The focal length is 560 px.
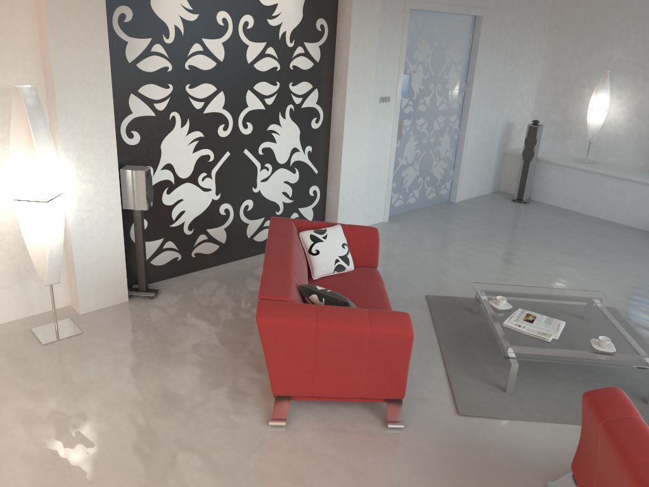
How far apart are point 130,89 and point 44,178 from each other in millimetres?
1096

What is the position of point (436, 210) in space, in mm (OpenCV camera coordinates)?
(1510, -441, 7589)

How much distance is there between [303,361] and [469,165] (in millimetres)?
5445

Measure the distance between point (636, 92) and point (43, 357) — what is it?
304 inches

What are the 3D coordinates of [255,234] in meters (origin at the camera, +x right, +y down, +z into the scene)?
(-0.70, -0.09, 5.69)

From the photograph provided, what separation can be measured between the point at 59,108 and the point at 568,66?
23.3 feet

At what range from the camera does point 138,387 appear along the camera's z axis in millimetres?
3632

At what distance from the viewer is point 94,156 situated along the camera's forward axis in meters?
4.15

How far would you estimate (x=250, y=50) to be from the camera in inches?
197

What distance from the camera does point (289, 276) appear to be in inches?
142

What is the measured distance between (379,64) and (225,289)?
301cm

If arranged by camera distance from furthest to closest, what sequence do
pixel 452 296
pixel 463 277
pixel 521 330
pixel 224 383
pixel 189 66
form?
pixel 463 277
pixel 452 296
pixel 189 66
pixel 521 330
pixel 224 383

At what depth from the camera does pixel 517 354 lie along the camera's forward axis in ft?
12.2

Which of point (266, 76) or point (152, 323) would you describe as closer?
point (152, 323)

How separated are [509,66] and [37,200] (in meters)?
6.53

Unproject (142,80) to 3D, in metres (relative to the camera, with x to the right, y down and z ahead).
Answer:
(-1.43, -1.28, 4.43)

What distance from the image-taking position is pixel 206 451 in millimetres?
3137

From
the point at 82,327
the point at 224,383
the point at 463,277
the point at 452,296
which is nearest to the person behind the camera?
the point at 224,383

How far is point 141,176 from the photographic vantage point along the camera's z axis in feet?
14.4

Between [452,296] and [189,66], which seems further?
[452,296]

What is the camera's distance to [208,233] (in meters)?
5.30

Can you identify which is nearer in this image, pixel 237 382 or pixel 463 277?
pixel 237 382

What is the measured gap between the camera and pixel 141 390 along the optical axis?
3.60 meters
